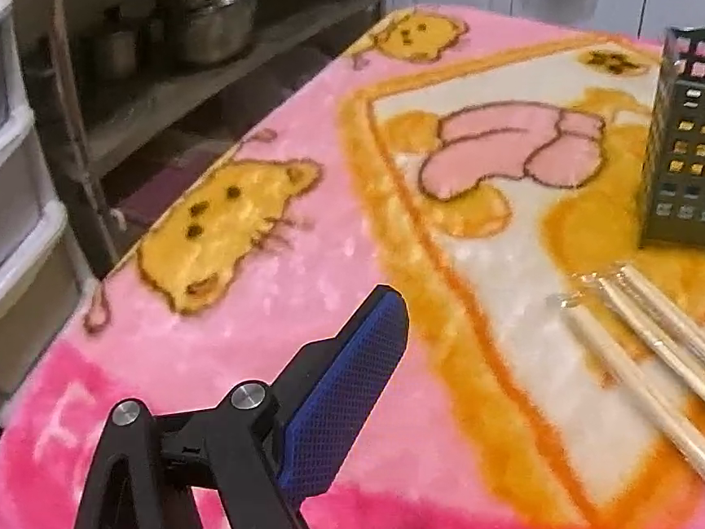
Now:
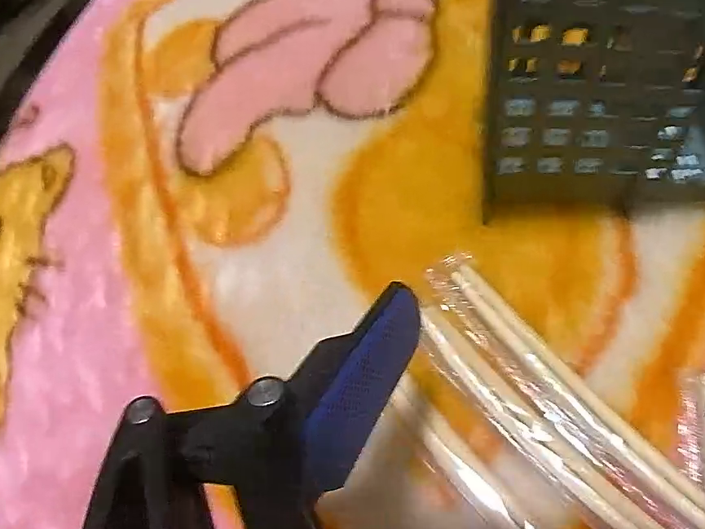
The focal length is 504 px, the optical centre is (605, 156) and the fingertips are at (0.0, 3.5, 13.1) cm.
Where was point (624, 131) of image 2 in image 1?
out of view
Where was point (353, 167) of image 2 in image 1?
[555, 210]
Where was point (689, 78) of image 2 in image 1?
out of view
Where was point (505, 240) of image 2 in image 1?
[653, 258]
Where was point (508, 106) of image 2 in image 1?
[665, 169]
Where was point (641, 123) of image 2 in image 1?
out of view
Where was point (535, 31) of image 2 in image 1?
[684, 124]
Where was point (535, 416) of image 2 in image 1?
[671, 342]
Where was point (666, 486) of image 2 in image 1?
out of view
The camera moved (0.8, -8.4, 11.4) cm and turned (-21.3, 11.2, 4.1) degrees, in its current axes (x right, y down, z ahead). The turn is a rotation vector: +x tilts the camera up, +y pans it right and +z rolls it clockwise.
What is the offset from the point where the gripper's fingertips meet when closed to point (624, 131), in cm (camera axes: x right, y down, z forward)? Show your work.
In image 1: out of view, so can't triangulate
Depth by eye ≈ 17.5 cm
Right of the camera = (x − centre x) × depth ÷ focal length = (624 − 605) × 17.5 ÷ 504 = 0.7 cm
Down from the camera = (y − centre y) × depth ÷ focal length = (131 − 156) × 17.5 ÷ 504 = -0.9 cm
From the fingertips = (right, down, depth) − fingertips = (0.7, -0.9, 17.5) − (0.0, 3.5, 13.1) = (0.7, -4.4, 4.4) cm
Between the fingers? no
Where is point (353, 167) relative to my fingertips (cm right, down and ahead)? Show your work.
In image 1: (555, 210)
Lens distortion: large, but it has little effect on this depth
Corrected for the turn = (555, 210) rotated by (21.3, -11.2, -4.1) degrees = (445, 25)
Parallax in y = 25 − 167 = -142 px
Pixels from centre = 25 − 156 = -131 px
Depth = (focal length × move down − pixels from centre × move ahead) ÷ parallax = (504 × (-8.4) − (-131) × 11.4) ÷ (-142) = (-4233.6 − (-1493.4)) ÷ (-142) = -2740.2 ÷ (-142) = 19.3 cm
Right of the camera ≈ -10.6 cm
Down from the camera ≈ 0.5 cm
From the fingertips = (right, down, depth) − fingertips = (-10.6, 0.5, 19.3) − (0.0, 3.5, 13.1) = (-10.6, -3.0, 6.2) cm
Between the fingers? no
